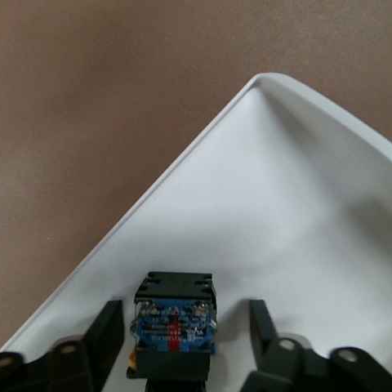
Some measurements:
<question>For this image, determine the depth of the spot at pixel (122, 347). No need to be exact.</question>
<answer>About 16 centimetres.</answer>
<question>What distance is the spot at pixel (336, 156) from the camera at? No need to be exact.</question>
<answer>About 16 centimetres.</answer>
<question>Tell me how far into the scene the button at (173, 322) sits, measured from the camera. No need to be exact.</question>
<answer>The button at (173, 322) sits about 13 centimetres away.</answer>
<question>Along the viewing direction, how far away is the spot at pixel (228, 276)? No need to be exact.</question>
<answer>About 17 centimetres.</answer>
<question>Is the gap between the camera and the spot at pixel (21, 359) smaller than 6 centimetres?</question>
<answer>Nope</answer>
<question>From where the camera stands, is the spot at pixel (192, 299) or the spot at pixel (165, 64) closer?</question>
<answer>The spot at pixel (192, 299), by the look of it.</answer>
